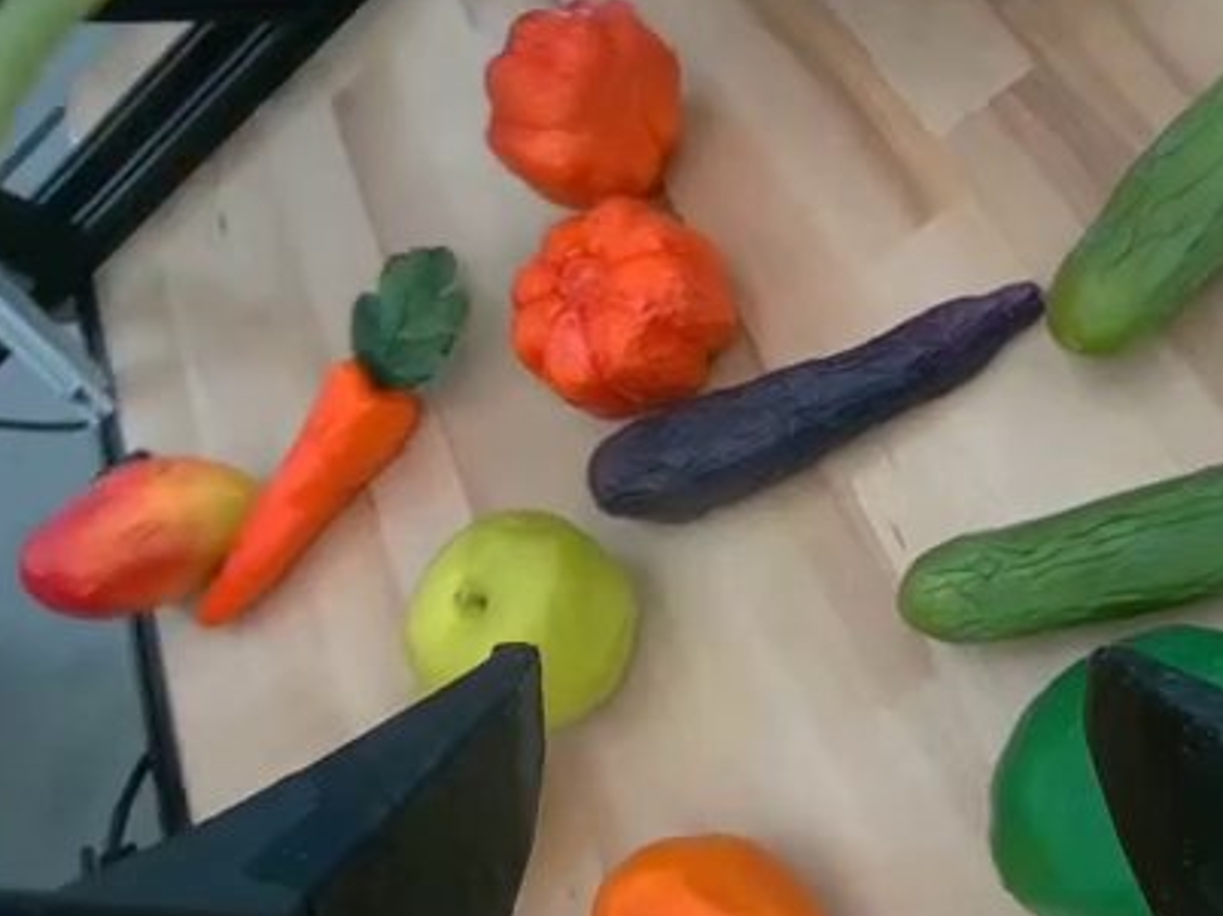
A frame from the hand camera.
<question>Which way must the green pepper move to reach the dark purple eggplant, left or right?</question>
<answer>left</answer>
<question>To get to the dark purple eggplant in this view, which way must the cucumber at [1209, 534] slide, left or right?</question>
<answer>left</answer>
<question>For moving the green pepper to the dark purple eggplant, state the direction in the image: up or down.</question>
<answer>up</answer>
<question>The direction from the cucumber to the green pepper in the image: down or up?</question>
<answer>down</answer>
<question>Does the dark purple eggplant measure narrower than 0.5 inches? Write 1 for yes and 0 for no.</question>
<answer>0</answer>
